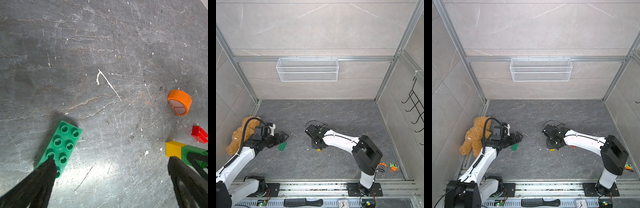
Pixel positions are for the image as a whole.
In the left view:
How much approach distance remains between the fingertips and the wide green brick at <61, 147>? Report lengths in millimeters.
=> approximately 45 mm
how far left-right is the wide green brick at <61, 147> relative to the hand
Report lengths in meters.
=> left: 0.067 m
